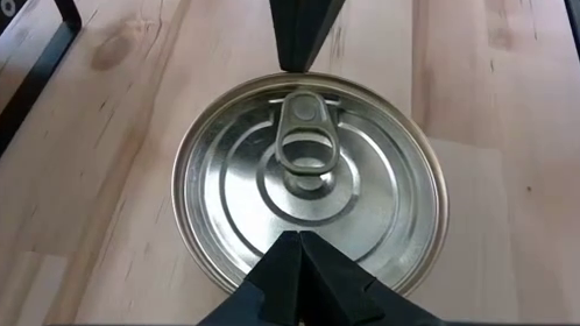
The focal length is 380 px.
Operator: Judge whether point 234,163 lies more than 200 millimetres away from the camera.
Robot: no
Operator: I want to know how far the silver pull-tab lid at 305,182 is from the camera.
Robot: That's 11.8 centimetres.
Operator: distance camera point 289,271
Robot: Point 289,271 sits about 7.7 centimetres away.
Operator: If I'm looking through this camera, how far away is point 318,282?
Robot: Approximately 7.7 centimetres.
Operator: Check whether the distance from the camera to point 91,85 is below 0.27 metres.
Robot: yes
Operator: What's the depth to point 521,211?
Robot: 16.2 centimetres, roughly.
